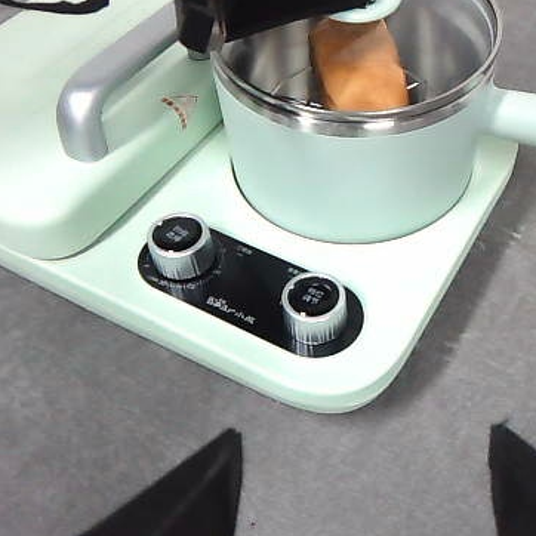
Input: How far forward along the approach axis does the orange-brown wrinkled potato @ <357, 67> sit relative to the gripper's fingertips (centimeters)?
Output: 27.0 centimeters
